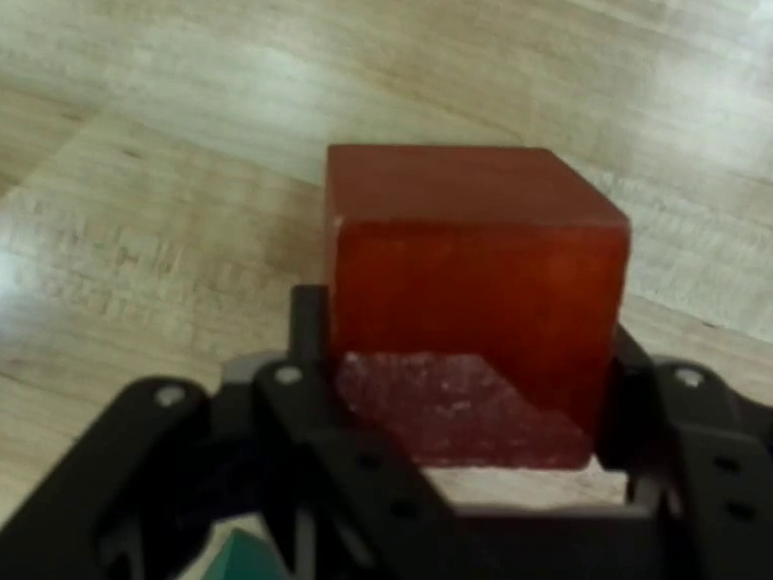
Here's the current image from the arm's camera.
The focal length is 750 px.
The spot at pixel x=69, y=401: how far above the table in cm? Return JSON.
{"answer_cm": 0}
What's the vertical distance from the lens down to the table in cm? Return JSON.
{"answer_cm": 17}
